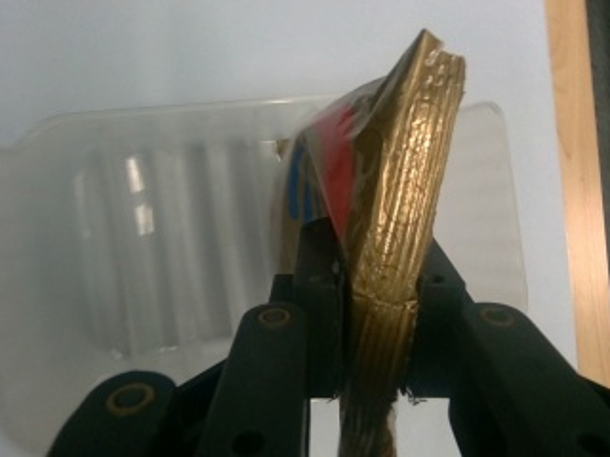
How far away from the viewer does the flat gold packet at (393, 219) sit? It's roughly 7.8 cm from the lens.
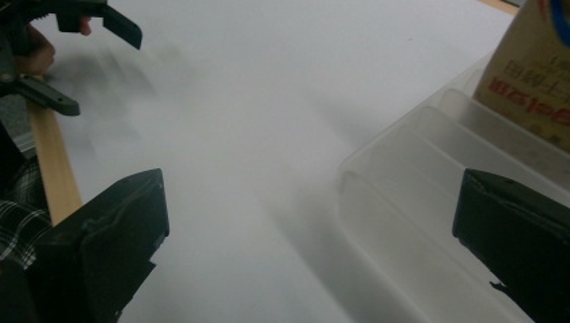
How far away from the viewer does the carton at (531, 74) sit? It's roughly 15.7 cm from the lens.
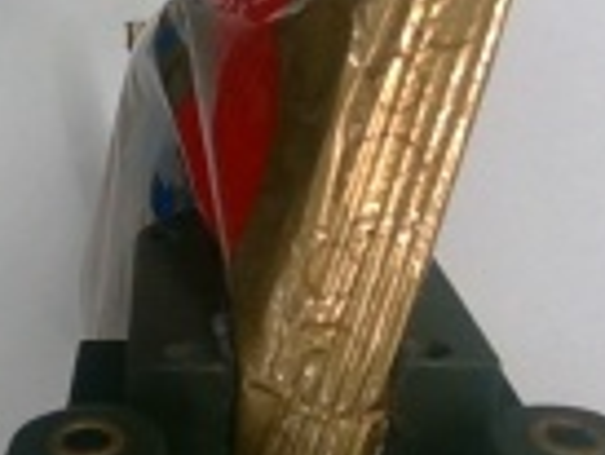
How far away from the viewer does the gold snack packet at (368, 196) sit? It's roughly 7.9 cm from the lens.
